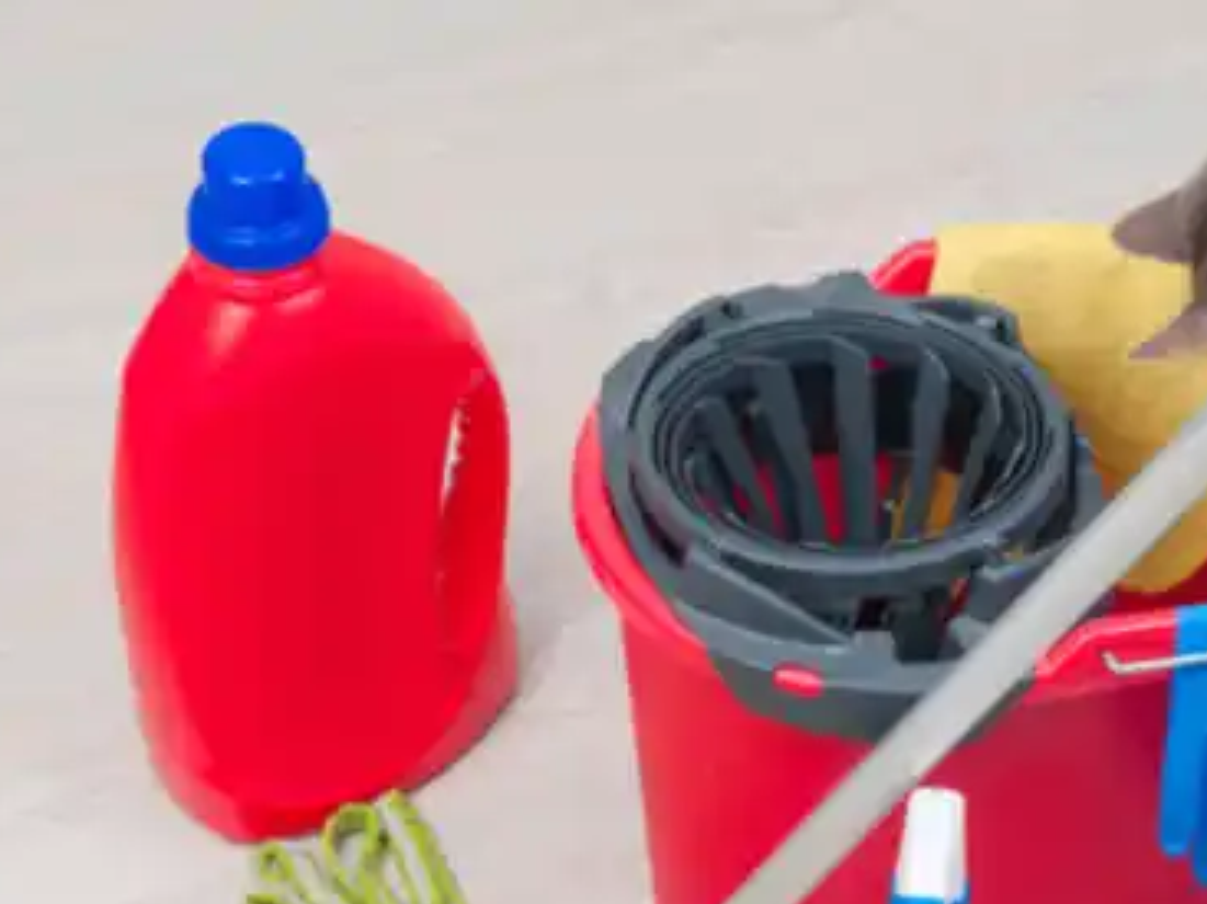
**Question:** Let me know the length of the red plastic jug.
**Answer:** ~0.9 feet

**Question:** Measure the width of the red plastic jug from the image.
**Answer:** ~0.5 feet

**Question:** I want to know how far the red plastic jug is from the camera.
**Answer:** ~6.3 feet

